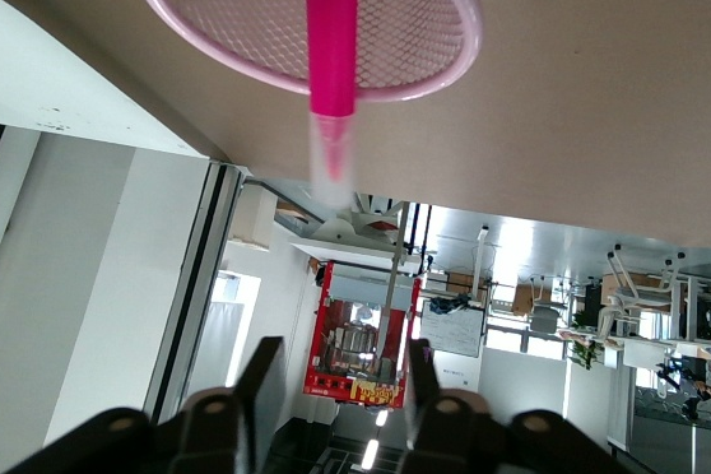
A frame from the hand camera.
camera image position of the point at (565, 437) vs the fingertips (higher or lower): lower
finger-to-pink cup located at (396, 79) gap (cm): 9.7
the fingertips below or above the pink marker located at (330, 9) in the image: below
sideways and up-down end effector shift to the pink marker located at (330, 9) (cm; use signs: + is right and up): -0.1, 10.9
